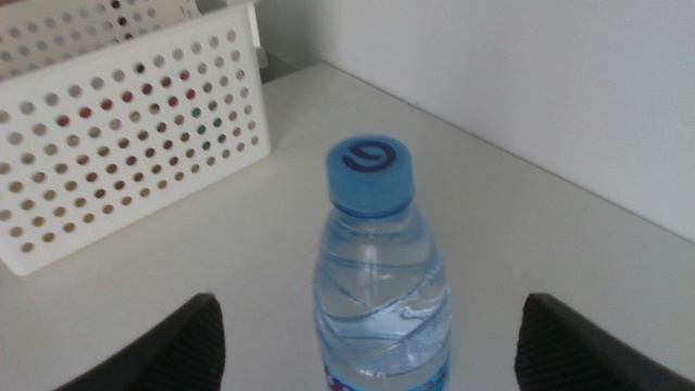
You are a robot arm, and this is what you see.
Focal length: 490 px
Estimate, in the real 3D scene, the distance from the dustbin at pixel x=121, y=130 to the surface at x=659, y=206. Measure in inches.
15.6 in.
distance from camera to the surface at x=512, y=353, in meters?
0.304 m.
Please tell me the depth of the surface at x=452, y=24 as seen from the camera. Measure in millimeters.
437 mm.
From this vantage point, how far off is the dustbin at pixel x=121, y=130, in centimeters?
36.4 cm.
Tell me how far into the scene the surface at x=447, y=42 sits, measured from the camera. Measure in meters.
0.452 m.
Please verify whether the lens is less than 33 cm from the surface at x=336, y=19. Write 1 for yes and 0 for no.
0
